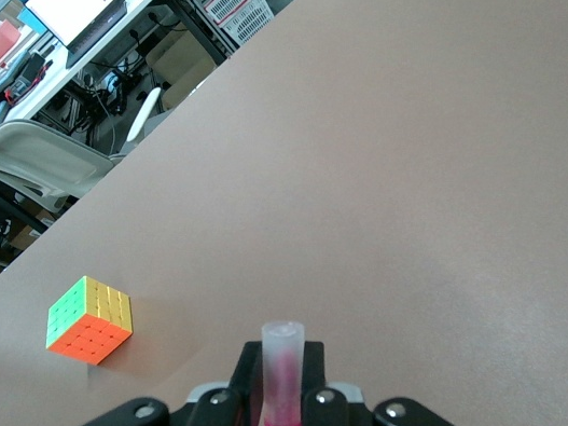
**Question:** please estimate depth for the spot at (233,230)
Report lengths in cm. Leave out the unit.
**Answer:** 45.8

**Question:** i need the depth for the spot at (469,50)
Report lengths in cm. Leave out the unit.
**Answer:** 38.7

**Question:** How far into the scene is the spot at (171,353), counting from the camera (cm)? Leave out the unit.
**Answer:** 41.0

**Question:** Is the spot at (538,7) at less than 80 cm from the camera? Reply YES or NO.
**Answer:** YES

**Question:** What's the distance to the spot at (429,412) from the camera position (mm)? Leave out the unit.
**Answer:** 107

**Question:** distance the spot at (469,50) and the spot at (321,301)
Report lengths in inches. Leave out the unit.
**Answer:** 10.7

